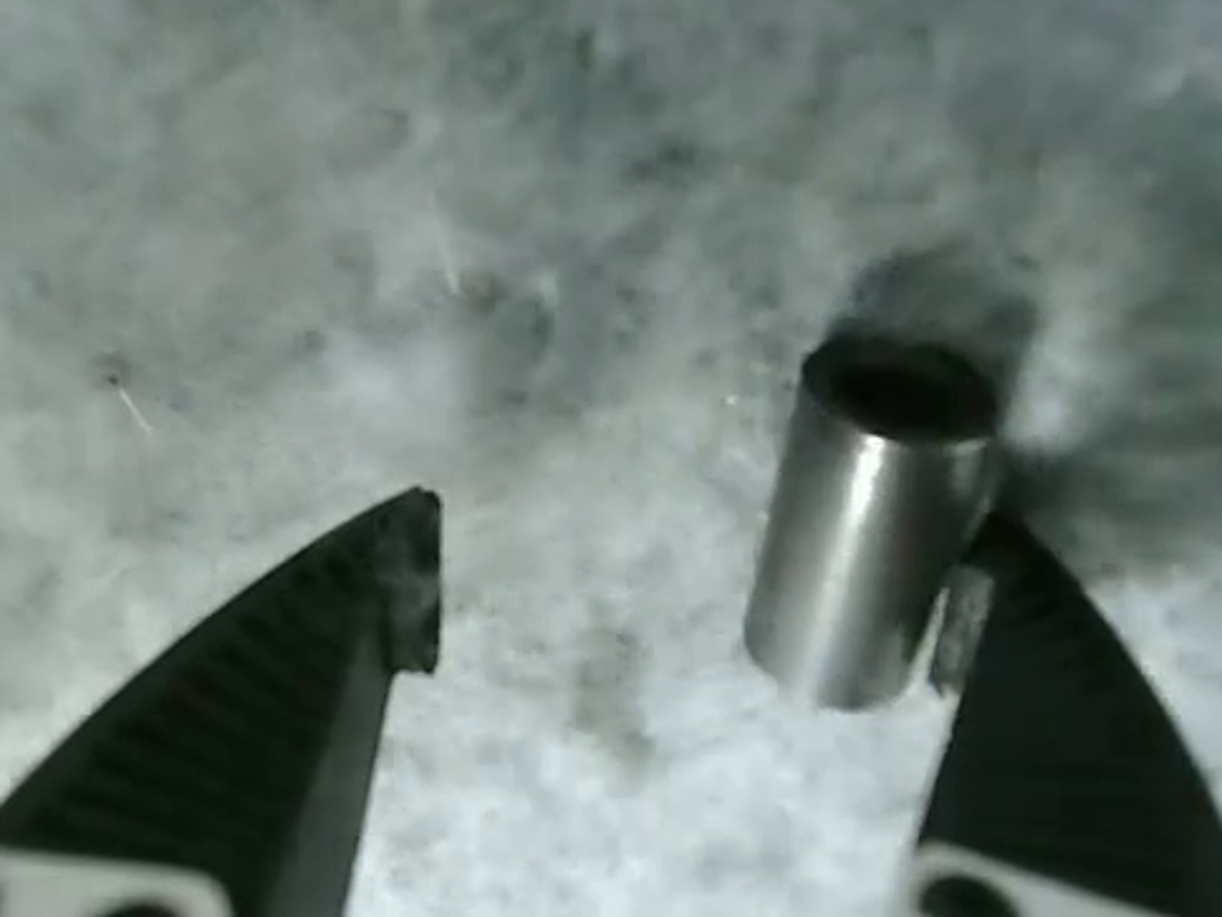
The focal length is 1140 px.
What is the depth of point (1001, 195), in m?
0.101
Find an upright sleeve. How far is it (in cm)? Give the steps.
Pixel: (862, 526)
Opposite edges: (831, 705), (921, 345)
Size in pixels = √((921 - 831)² + (705 - 345)²) = 371 px
Real size ≈ 3.7 cm
Distance from the camera = focal length × real size / size in pixels = 1140 × 3.7 / 371 = 11.4 cm
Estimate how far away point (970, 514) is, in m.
0.107
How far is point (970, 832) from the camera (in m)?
0.082
